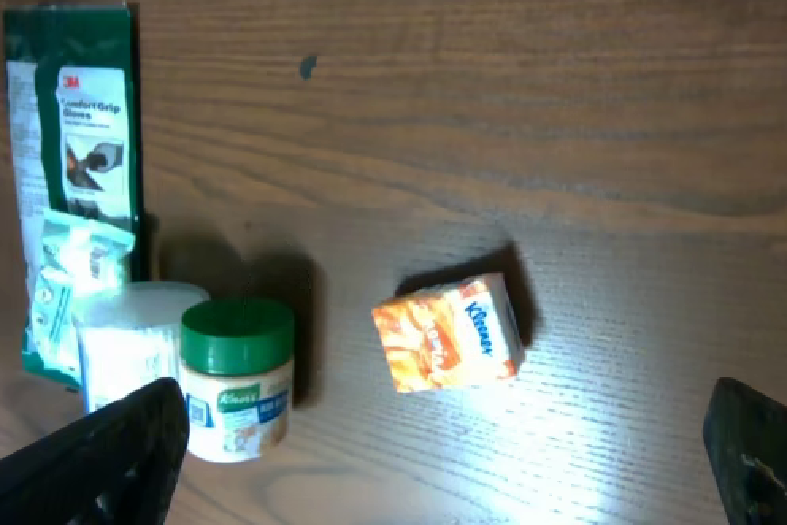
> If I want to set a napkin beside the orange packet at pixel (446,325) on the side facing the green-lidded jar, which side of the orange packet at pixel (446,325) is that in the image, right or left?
left
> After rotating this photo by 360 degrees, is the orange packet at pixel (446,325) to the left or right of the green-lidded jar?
right
